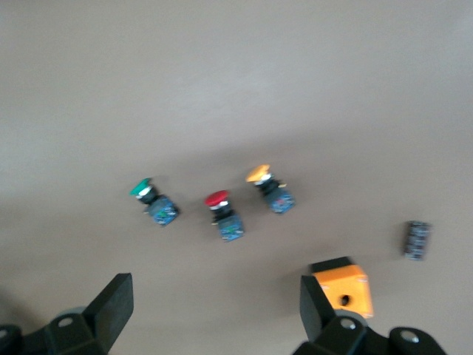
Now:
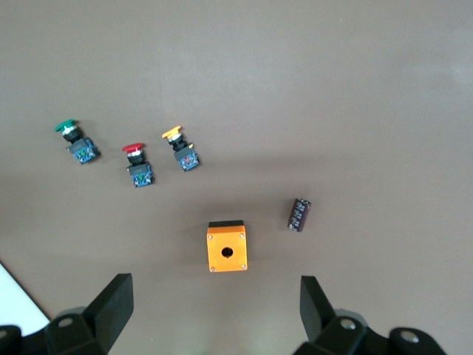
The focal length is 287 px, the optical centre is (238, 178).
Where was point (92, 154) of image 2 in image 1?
[173, 214]
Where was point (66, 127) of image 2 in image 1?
[141, 190]
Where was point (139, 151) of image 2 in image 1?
[225, 202]
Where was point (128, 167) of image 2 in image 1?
[214, 221]
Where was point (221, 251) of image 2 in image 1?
[337, 300]
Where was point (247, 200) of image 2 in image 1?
[351, 233]
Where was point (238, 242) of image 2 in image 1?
[356, 287]
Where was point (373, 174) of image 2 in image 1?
out of view
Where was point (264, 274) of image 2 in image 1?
[380, 313]
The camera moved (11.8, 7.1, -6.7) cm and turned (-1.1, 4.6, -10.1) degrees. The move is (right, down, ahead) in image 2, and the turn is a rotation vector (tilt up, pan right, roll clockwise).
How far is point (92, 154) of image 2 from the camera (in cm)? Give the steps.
Match in image 1: (173, 214)
Lens distortion: small
With the camera's turn undone = (173, 214) rotated by (1.1, -4.6, 10.1) degrees = (144, 195)
Shift in x = 144 − 92 = 52 px
Pixels from centre = 144 − 238 = -94 px
Depth = (focal length × move right − pixels from centre × move ahead) / shift = (287 × 11.8 − (-94) × (-6.7)) / 52 = (3386.6 − 629.8) / 52 = 2756.8 / 52 = 53.0 cm
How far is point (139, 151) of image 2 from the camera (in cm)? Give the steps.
Match in image 1: (225, 202)
Lens distortion: small
With the camera's turn undone = (225, 202) rotated by (1.1, -4.6, 10.1) degrees = (198, 192)
Shift in x = 198 − 139 = 59 px
Pixels from centre = 198 − 238 = -40 px
Depth = (focal length × move right − pixels from centre × move ahead) / shift = (287 × 11.8 − (-40) × (-6.7)) / 59 = (3386.6 − 268) / 59 = 3118.6 / 59 = 52.9 cm
